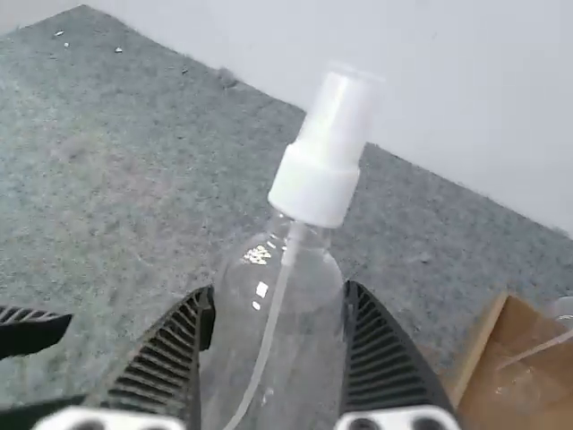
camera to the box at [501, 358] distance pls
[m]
0.366
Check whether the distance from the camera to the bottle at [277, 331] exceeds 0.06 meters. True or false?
True
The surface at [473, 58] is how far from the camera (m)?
0.447
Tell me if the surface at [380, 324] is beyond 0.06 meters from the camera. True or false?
True
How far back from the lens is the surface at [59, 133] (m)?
0.452
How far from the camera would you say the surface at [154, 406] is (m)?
0.080
